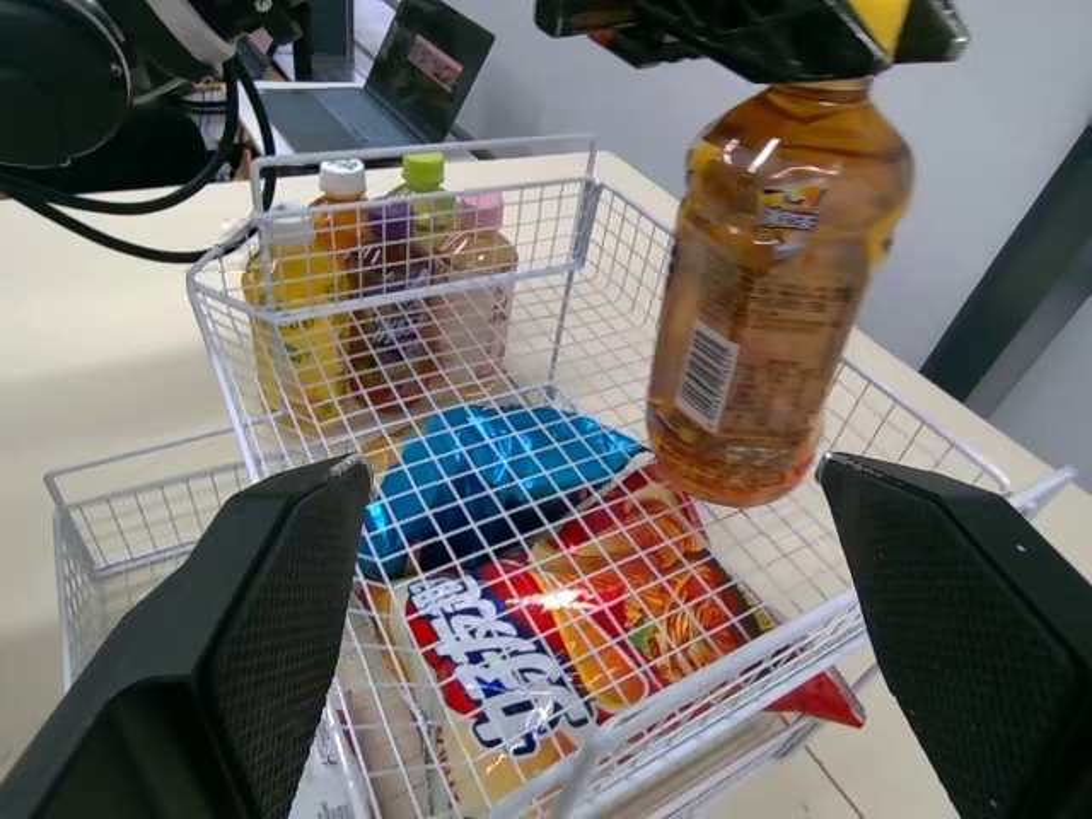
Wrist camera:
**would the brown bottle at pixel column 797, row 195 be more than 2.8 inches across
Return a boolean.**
false

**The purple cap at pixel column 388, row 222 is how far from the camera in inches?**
14.4 inches

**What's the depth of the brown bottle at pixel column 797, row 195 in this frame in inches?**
6.5 inches

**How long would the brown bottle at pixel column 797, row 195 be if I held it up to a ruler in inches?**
5.2 inches

